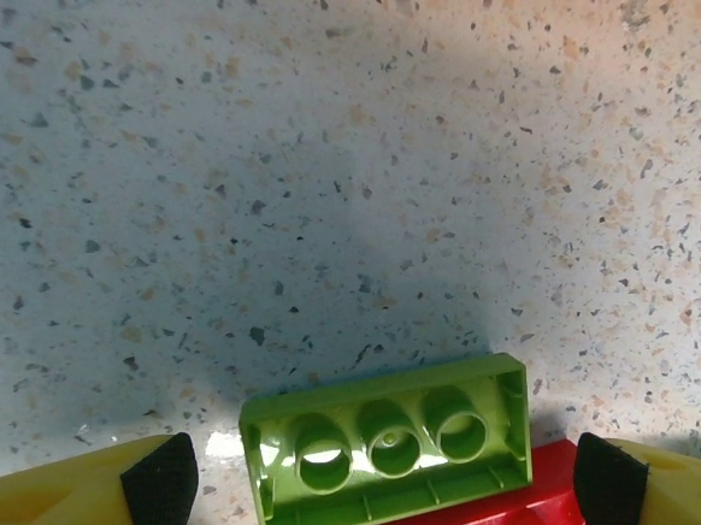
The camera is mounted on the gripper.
the lime green lego at (359, 454) approach depth from fingertips: 1.1 centimeters
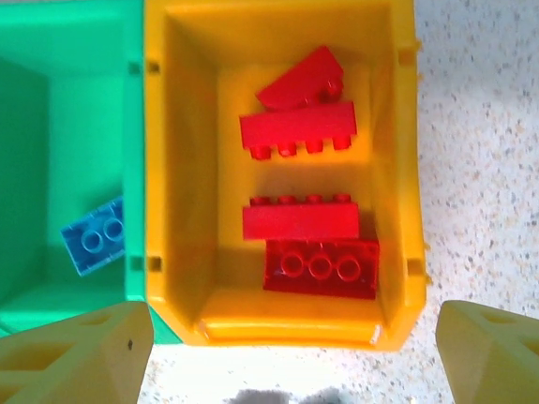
the orange bin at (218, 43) approach depth from fingertips: 14.3 centimeters
